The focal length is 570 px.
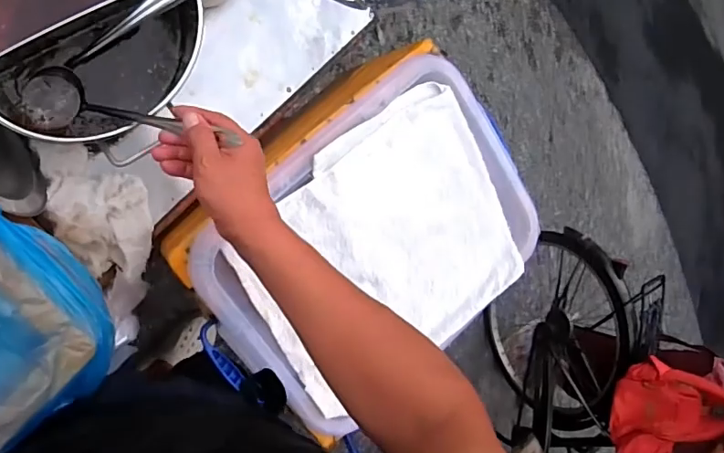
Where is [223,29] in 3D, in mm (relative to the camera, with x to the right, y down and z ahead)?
(-194, -298, 796)

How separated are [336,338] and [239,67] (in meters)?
0.50

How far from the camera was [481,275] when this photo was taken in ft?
2.84

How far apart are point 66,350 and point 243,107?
0.48 m

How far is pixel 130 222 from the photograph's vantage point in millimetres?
732

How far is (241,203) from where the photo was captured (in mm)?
491

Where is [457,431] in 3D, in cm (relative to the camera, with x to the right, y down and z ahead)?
(8.2, 15.4, 41.8)

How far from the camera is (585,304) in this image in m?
2.25

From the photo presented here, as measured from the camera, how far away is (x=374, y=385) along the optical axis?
0.45 m

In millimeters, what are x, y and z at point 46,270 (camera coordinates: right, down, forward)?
(-284, 40, 453)

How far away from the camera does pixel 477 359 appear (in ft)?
6.78

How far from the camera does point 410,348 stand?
460 millimetres

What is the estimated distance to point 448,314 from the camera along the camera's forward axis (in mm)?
843

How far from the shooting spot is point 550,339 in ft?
5.61
